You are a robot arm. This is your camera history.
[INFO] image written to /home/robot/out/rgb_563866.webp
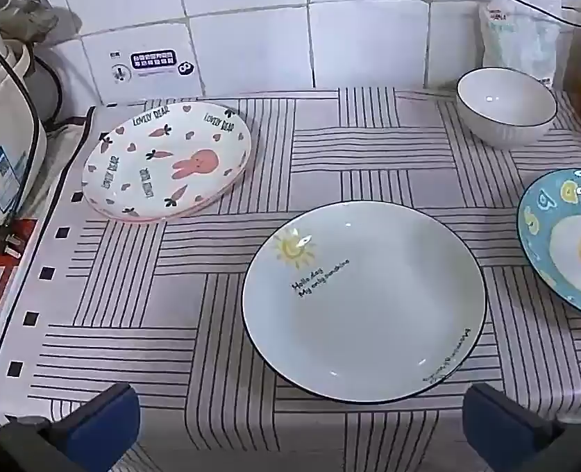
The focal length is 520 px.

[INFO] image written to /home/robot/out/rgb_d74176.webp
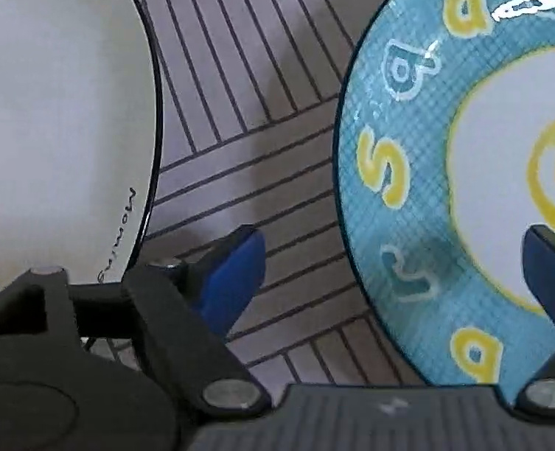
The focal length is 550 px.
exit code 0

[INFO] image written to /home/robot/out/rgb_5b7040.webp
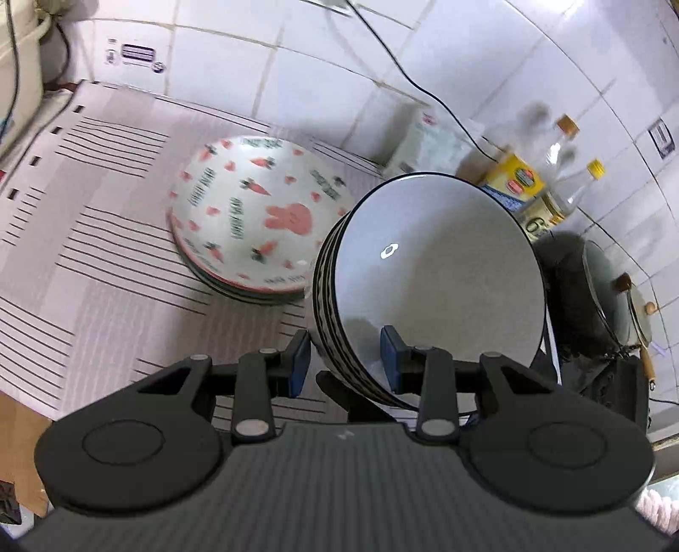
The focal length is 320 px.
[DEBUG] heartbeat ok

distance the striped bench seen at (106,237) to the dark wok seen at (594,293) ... 0.748 m
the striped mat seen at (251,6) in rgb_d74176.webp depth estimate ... 0.228 m
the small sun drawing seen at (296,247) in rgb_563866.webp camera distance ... 0.469 m
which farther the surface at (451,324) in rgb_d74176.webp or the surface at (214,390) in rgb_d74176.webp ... the surface at (451,324) in rgb_d74176.webp
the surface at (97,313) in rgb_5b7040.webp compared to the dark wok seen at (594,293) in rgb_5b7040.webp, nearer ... the surface at (97,313) in rgb_5b7040.webp
